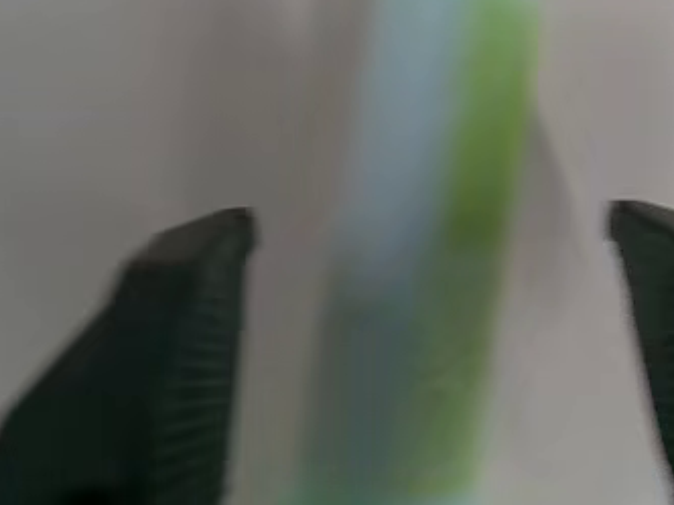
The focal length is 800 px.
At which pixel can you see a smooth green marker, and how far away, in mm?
(421, 293), 95 mm

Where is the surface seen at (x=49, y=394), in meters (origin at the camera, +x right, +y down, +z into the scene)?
(-0.024, 0.012, 0.070)

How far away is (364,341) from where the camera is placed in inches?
3.75

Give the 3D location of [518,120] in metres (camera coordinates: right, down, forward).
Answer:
(0.023, -0.017, 0.101)

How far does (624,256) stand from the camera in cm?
9.6

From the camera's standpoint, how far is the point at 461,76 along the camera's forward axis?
0.322 feet

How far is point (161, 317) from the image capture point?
2.80 inches

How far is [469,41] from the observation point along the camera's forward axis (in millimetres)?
99

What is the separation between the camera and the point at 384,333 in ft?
0.311

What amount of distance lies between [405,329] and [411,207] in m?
0.014

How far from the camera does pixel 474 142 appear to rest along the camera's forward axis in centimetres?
9.8

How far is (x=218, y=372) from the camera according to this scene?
0.080m
